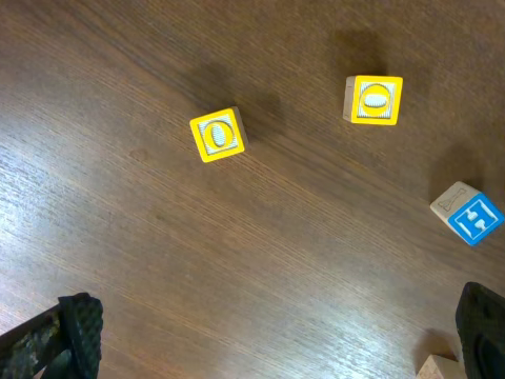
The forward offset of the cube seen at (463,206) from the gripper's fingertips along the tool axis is 0.139 m.
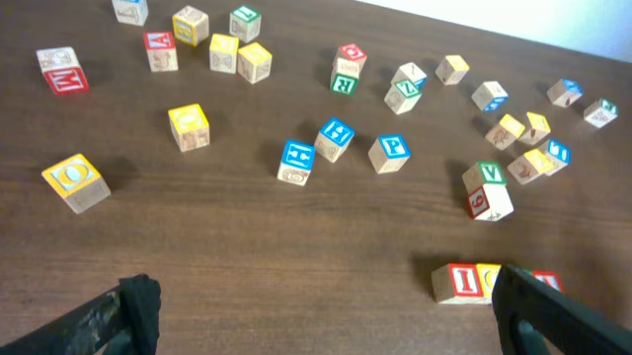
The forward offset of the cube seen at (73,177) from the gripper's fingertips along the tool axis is 0.157 m.
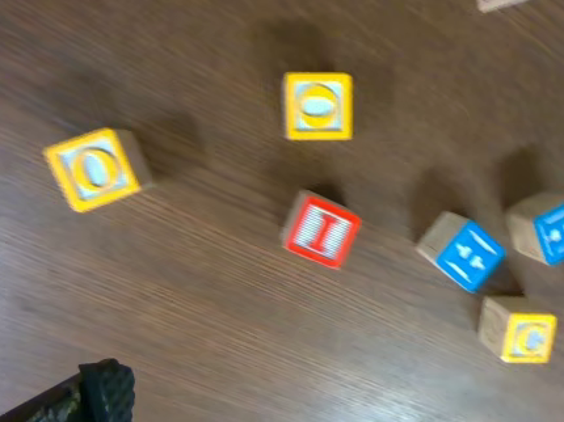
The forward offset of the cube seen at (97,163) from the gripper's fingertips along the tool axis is 0.113 m.
